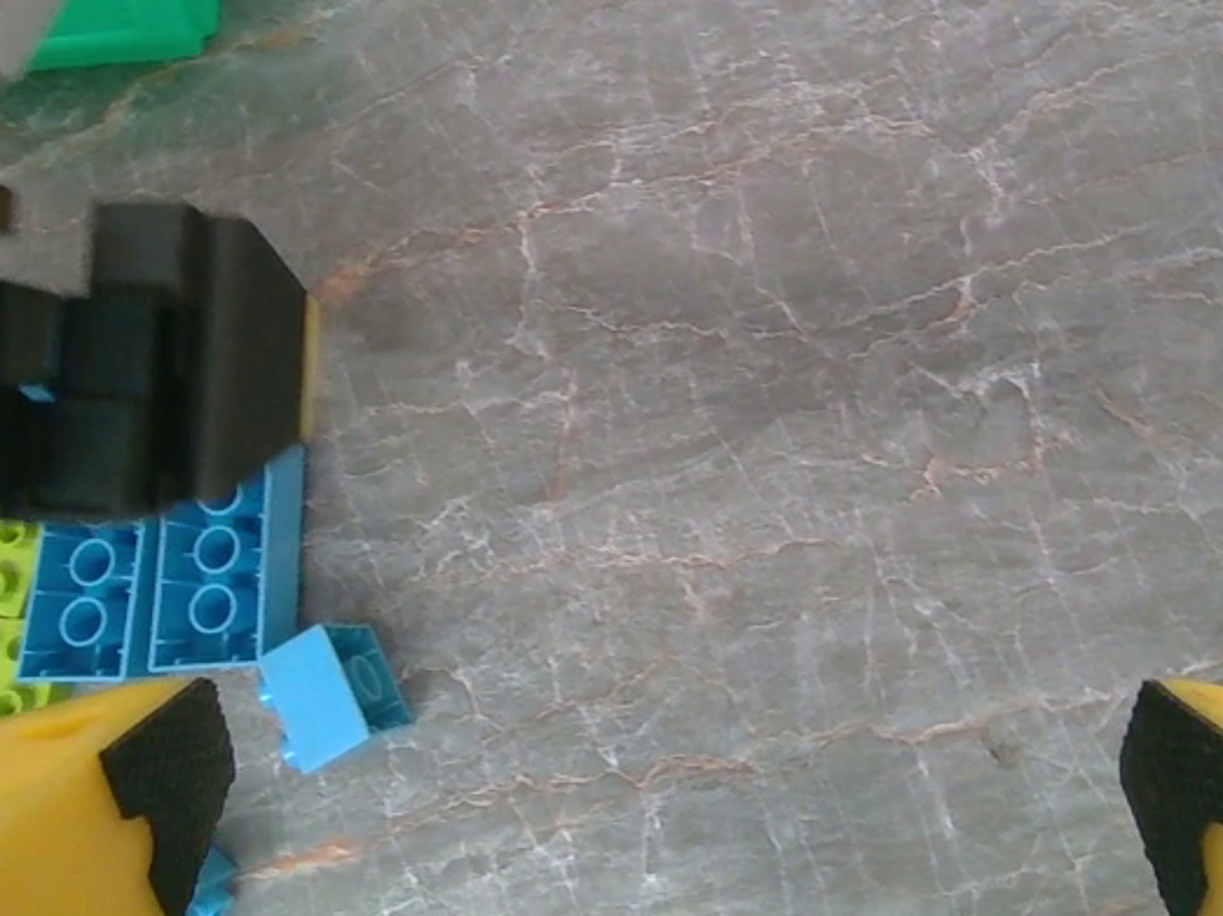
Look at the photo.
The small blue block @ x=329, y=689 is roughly 0.033m across.
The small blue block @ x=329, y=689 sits 0.230m from the camera.
